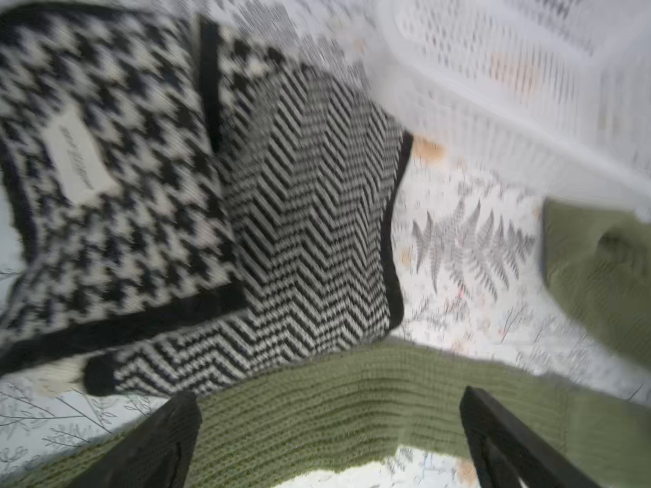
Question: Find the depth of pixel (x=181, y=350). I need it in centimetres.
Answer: Approximately 16.5 centimetres.

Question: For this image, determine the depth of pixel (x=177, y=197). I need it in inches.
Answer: Roughly 6.2 inches.

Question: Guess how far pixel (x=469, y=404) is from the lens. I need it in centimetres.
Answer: Somewhere near 9.0 centimetres.

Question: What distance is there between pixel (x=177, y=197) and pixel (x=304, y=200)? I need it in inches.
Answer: approx 3.2 inches

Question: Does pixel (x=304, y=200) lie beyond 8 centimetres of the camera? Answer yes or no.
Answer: yes

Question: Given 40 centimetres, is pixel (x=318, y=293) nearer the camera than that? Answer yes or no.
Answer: yes

